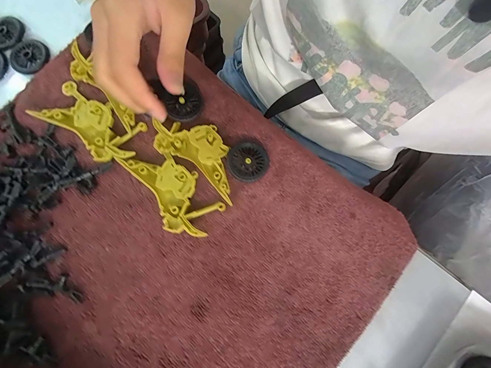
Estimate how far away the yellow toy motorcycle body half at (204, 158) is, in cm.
23.5
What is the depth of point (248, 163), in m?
0.230
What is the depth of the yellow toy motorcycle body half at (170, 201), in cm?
23.0
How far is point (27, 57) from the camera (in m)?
0.256
